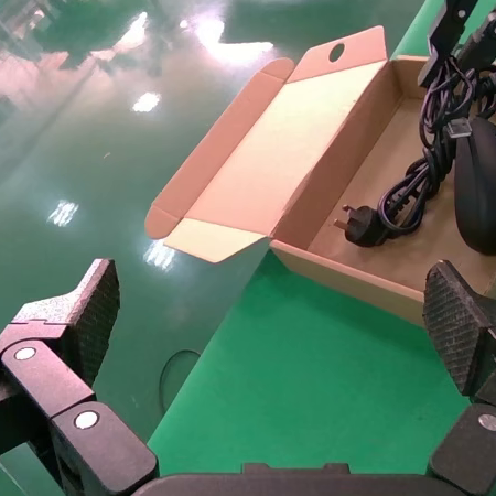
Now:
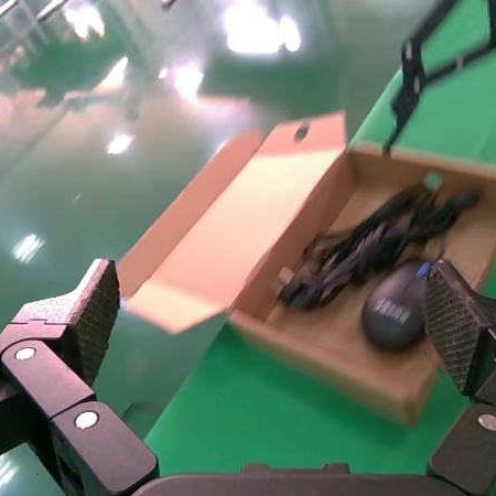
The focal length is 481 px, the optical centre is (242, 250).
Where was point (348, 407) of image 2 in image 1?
[402, 329]
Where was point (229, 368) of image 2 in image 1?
[273, 298]
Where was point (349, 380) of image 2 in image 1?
[403, 300]
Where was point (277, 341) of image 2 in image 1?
[322, 264]
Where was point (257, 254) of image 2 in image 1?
[296, 180]
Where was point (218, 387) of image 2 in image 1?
[263, 318]
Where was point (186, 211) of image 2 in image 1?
[218, 144]
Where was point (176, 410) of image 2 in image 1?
[221, 343]
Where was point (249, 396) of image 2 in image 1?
[296, 324]
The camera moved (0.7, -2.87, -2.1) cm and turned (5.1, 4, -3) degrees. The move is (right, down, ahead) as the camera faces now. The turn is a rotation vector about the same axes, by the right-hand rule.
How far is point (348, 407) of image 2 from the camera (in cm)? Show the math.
Match in image 1: (402, 329)
Lens distortion: small
Without the rotation = (402, 329) rotated by (-5.1, -4, 3) degrees = (363, 379)
Shift in y = 379 - 407 = -28 px
Pixels from centre = 379 - 250 = 129 px
Depth = (focal length * move down - pixels from centre * move ahead) / shift = (481 * (-2.87) - 129 * (-2.1)) / (-28) = (-1380.47 - (-270.9)) / (-28) = -1109.57 / (-28) = 39.6 cm
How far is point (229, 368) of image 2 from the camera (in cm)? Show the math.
Match in image 1: (273, 298)
Lens distortion: small
Without the rotation = (273, 298) rotated by (-5.1, -4, 3) degrees = (236, 342)
Shift in y = 342 - 368 = -26 px
Pixels from centre = 342 - 250 = 92 px
Depth = (focal length * move down - pixels from centre * move ahead) / shift = (481 * (-2.87) - 92 * (-2.1)) / (-26) = (-1380.47 - (-193.2)) / (-26) = -1187.27 / (-26) = 45.7 cm
